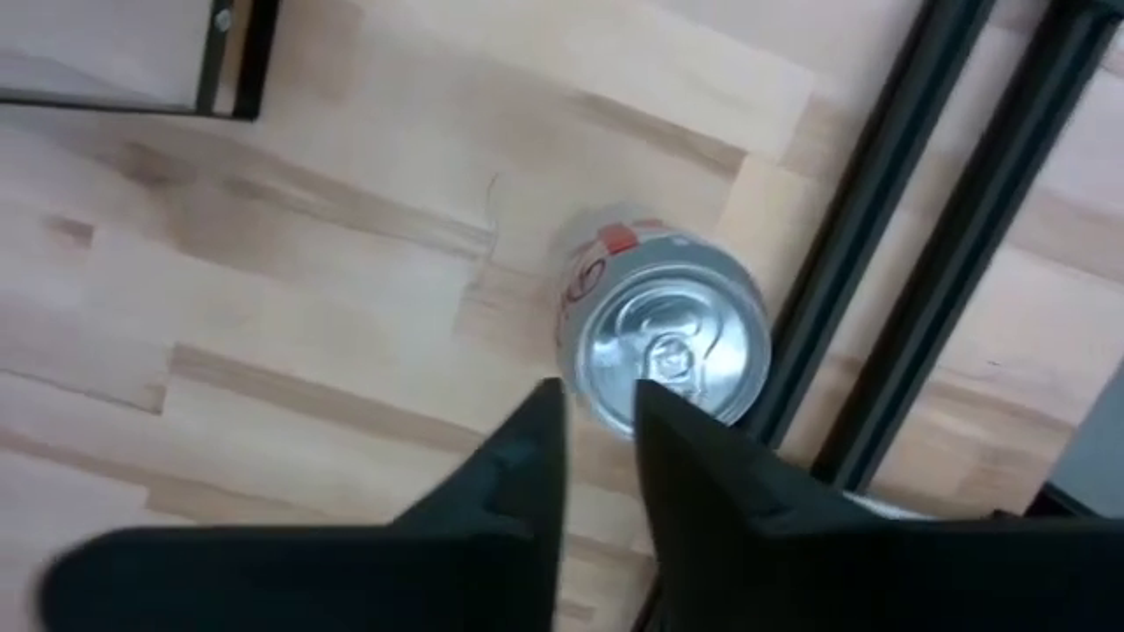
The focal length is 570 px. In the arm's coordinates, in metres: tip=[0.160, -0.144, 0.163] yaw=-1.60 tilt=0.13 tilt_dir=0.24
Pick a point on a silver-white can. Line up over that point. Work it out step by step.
Silver-white can: at (677, 348)
Where the gripper would land: (604, 333)
Gap right in the picture ≈ 0.020 m
Gap up in the picture ≈ -0.004 m
Picture right, in the arm's axes = (cos(yaw), sin(yaw)) = (cos(-1.60), sin(-1.60)) = (-0.029, -1.000)
Picture up, in the arm's axes = (-sin(yaw), cos(yaw)) = (1.000, -0.029)
Move = gap right × picture right + gap up × picture up = 0.020 × (-0.029, -1.000) + (-0.004) × (1.000, -0.029) = (-0.005, -0.020) m
Goal = tip + move = (0.160, -0.144) + (-0.005, -0.020) = (0.155, -0.164) m
Distance to move = √((-0.005)² + (-0.020)²) = 0.021 m
Lined up to begin with (within 0.02 m)? 0.021 ≥ 0.02, so no
